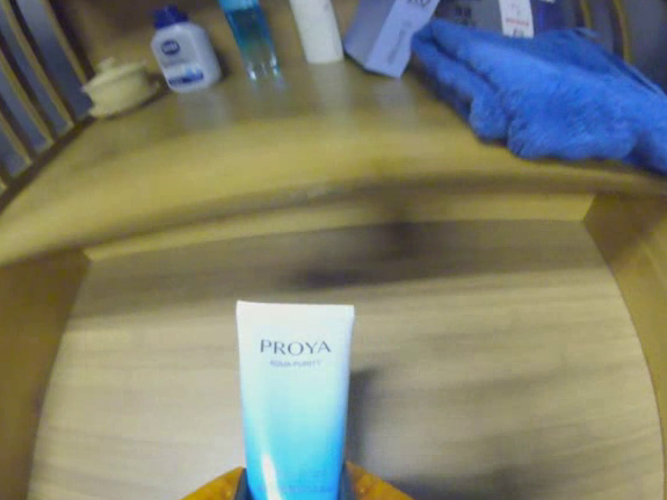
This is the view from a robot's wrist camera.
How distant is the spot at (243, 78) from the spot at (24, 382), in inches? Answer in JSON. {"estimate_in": 15.6}
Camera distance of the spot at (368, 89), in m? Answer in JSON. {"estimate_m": 0.295}
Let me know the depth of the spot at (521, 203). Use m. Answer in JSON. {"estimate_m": 0.296}
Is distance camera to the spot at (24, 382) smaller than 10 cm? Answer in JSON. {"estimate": false}
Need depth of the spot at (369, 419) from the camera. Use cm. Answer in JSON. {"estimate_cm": 19.4}
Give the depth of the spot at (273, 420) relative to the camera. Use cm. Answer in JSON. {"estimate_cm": 10.8}
